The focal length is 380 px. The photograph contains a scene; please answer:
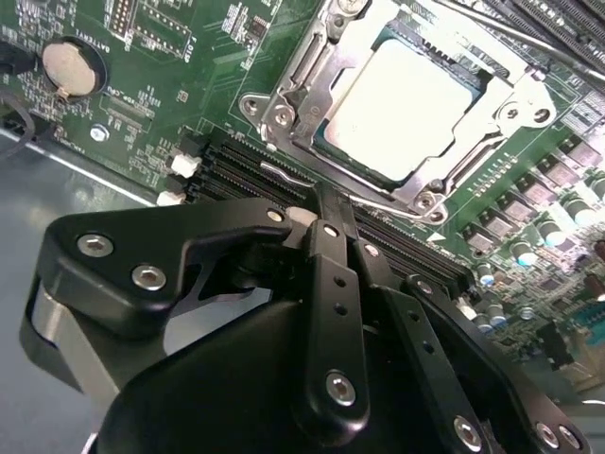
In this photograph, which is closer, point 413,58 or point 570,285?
point 413,58

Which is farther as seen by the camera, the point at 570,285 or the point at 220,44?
the point at 570,285

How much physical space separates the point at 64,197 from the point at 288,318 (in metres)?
0.13

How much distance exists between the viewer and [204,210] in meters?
0.10

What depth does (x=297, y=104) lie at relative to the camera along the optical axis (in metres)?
0.14

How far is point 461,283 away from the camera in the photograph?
0.609 feet

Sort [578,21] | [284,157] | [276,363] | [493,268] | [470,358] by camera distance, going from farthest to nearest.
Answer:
[493,268], [284,157], [578,21], [470,358], [276,363]

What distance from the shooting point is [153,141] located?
6.47 inches

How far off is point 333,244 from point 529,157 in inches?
3.83

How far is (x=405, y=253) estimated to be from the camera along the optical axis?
0.19 m

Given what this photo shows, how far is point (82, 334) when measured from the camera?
65 millimetres

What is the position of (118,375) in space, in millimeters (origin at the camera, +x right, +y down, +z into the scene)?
(-31, 25, 62)

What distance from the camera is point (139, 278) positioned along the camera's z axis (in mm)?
68

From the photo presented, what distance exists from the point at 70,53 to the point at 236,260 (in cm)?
10.6

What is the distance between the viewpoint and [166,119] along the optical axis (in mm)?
157

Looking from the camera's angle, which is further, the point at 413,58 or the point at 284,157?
the point at 284,157

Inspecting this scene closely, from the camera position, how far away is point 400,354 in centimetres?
8.3

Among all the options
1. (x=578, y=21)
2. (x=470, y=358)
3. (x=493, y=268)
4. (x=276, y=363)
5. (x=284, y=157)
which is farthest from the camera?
(x=493, y=268)

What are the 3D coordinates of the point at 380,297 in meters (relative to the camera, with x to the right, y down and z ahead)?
(0.021, 0.019, 0.100)

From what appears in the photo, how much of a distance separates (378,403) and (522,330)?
0.18 meters

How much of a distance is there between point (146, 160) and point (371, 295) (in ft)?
0.40

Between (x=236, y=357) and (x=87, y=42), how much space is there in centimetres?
13.9

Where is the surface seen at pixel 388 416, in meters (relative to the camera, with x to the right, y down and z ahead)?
(0.016, 0.036, 0.070)
